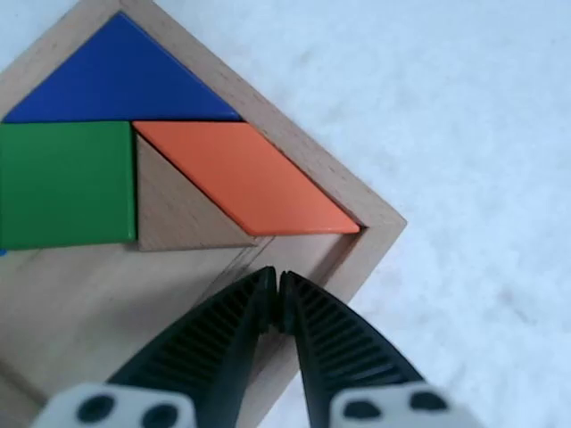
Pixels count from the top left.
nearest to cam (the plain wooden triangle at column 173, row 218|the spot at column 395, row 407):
the spot at column 395, row 407
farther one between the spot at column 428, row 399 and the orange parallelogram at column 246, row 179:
the orange parallelogram at column 246, row 179
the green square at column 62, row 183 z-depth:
4.3 inches
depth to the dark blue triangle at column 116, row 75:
4.5 inches
